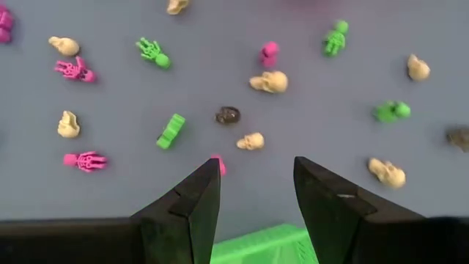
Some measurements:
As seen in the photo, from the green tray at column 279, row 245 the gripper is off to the left.
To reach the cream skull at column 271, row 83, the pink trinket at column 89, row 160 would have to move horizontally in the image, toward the right.
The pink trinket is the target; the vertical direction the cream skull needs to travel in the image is down.
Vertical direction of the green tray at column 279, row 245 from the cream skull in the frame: down
